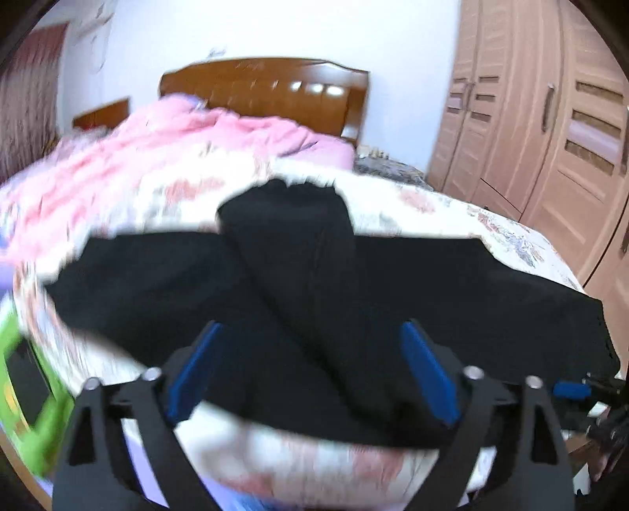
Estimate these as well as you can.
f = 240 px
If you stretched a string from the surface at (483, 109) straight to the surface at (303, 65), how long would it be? around 122.9 cm
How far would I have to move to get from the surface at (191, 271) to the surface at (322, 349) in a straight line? around 14.3 cm
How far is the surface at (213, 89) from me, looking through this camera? around 144.8 cm
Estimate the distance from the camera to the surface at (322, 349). around 16.8 cm
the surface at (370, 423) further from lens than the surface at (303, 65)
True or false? false
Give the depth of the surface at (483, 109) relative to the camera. around 84.8 cm
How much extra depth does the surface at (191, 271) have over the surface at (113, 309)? around 5.5 cm
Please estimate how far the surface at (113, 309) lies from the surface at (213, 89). around 198.1 cm
